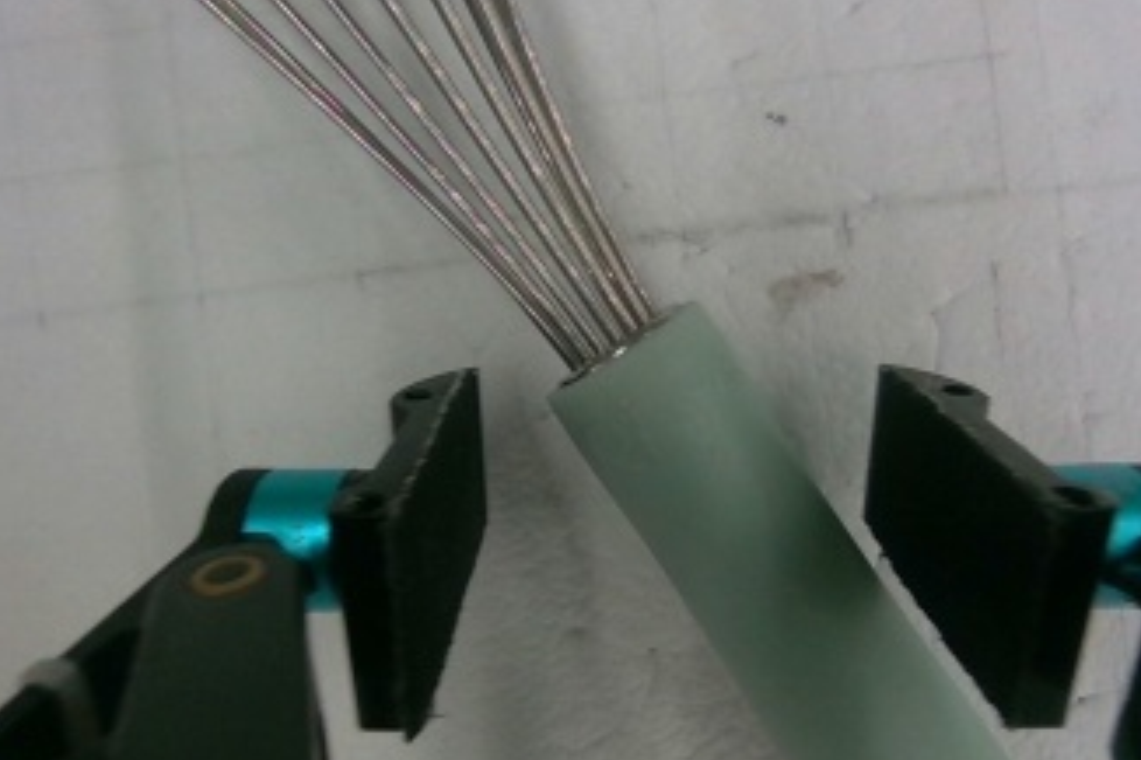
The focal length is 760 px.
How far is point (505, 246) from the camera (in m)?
0.111
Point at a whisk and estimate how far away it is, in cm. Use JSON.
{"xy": [519, 208], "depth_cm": 11.1}
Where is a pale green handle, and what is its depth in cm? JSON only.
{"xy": [883, 737], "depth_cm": 9.2}
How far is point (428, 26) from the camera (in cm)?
11.1
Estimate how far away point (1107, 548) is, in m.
0.062
